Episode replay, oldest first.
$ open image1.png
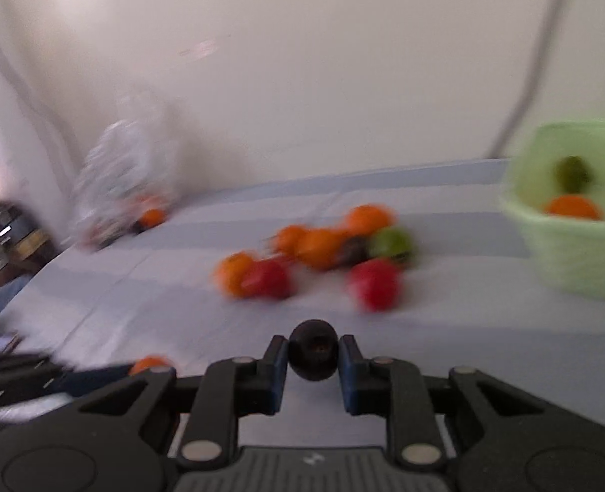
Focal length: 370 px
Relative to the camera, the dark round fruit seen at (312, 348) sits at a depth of 13.6 cm.
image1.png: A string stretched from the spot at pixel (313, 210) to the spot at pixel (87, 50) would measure 55.3 cm.
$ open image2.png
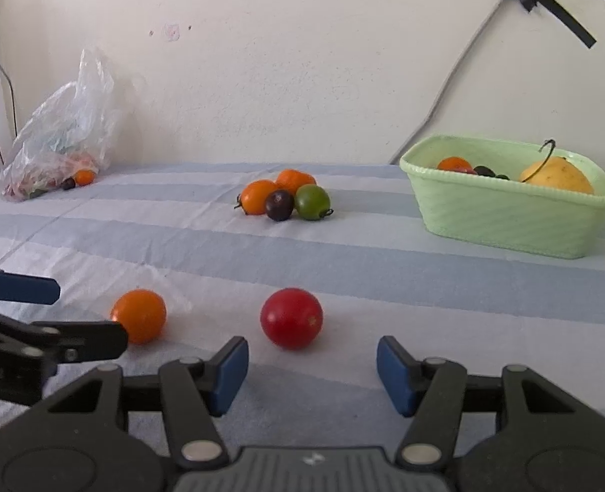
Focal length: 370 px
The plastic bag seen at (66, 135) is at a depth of 51.8 cm.
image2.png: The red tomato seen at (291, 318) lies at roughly 16.3 cm from the camera.
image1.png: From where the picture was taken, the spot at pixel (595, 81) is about 25.8 cm away.
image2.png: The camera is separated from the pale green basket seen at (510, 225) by 22.2 cm.
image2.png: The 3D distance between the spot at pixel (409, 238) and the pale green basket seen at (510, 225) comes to 7.4 cm.
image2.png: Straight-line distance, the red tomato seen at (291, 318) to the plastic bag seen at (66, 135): 57.4 cm.
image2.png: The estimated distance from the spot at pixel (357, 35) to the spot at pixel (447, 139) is 18.2 cm.
